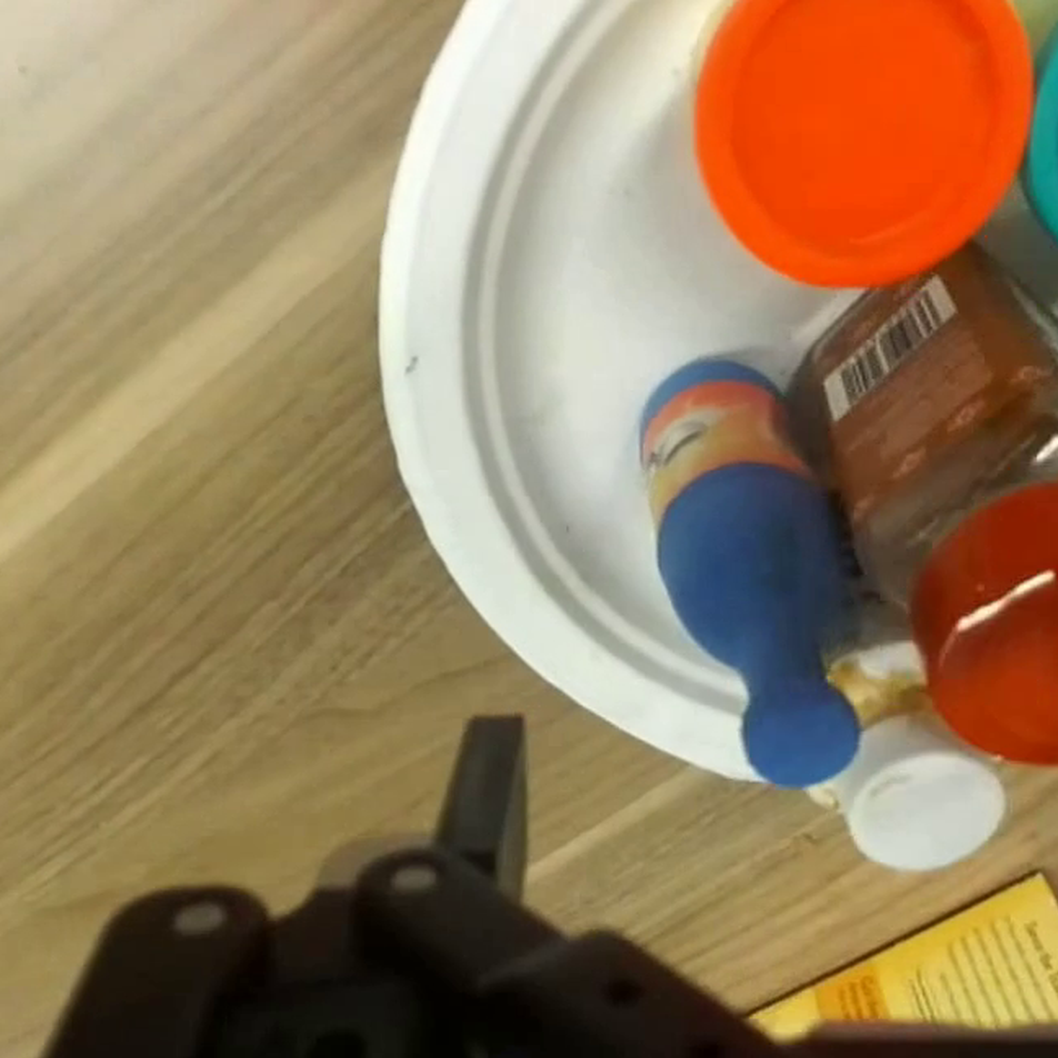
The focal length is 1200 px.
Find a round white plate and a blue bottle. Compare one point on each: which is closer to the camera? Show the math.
Round white plate: pixel (572, 280), depth ≈ 24.3 cm
Blue bottle: pixel (738, 500), depth ≈ 20.2 cm
Compare the depths: 20.2 < 24.3
Closer to the camera: blue bottle
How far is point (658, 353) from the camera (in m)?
0.254
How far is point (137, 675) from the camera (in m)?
0.293
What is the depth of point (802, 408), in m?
0.251
